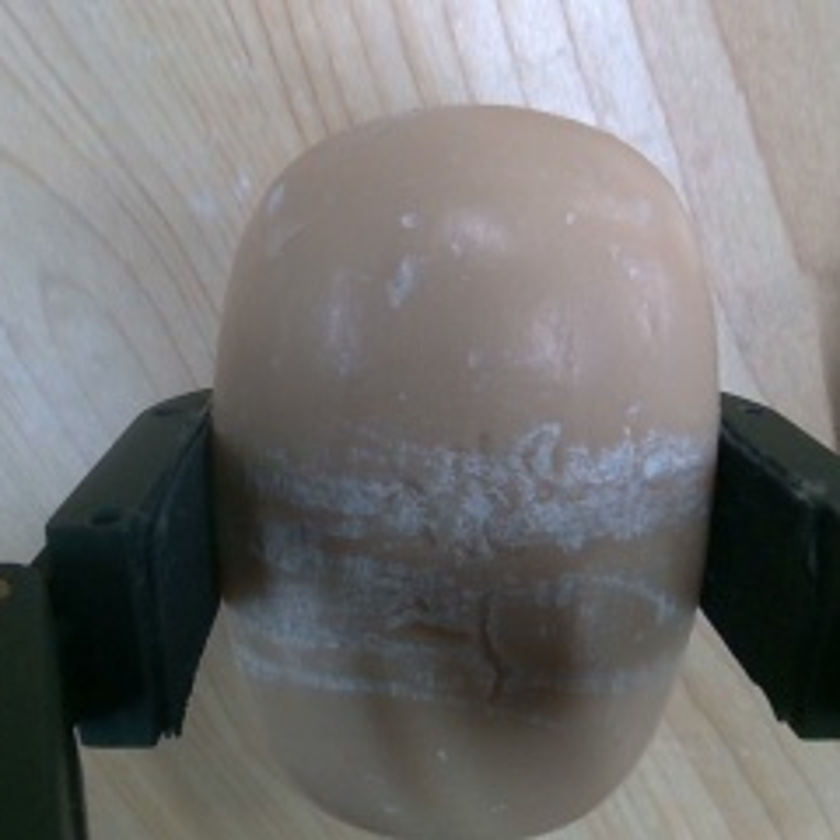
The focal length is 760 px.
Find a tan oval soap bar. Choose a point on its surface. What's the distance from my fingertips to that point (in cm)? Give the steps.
Where the fingertips would meet: at (468, 463), depth ~ 11.2 cm
Tan oval soap bar: at (467, 390), depth ~ 7.1 cm
Ahead = object depth - fingertip depth = 7.1 - 11.2 = -4.1 cm
Right of the fingertips ~ -0.3 cm
Down from the fingertips ~ -0.9 cm
Distance = sqrt(ahead**2 + right**2 + down**2) = sqrt((-4.1)**2 + (-0.3)**2 + (-0.9)**2) = 4.2 cm
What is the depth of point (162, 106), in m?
0.116
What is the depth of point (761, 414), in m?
0.091
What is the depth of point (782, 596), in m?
0.077
